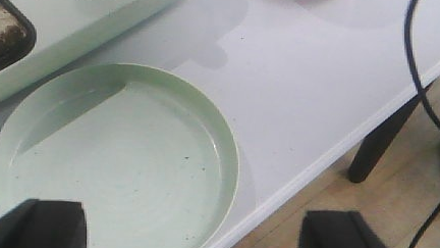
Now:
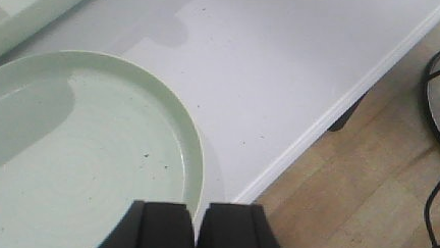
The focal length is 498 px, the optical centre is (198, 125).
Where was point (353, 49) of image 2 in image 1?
[377, 79]
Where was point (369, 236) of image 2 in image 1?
out of view
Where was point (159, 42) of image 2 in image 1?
[201, 63]
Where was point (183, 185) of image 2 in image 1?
[219, 185]
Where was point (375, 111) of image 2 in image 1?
[397, 166]
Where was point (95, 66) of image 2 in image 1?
[145, 79]
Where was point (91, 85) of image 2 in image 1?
[140, 95]
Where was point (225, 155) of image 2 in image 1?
[257, 163]
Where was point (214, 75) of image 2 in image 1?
[249, 93]
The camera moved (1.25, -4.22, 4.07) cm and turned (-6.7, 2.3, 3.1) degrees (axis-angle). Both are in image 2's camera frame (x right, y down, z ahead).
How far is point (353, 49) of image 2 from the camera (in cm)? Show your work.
Match in image 1: (377, 79)
Lens distortion: small
Corrected for the turn = (377, 79) rotated by (6.7, -2.3, -3.1) degrees = (354, 11)
Parallax in y = 11 - 49 = -38 px
Pixels from centre = 11 - 125 = -114 px
Depth = (focal length * move down - pixels from centre * move ahead) / parallax = (498 * (-4.22) - (-114) * 4.07) / (-38) = (-2101.56 - (-463.98)) / (-38) = -1637.58 / (-38) = 43.1 cm
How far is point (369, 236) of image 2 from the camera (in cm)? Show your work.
Match in image 1: out of view, so can't triangulate
Depth ~ 120.5 cm
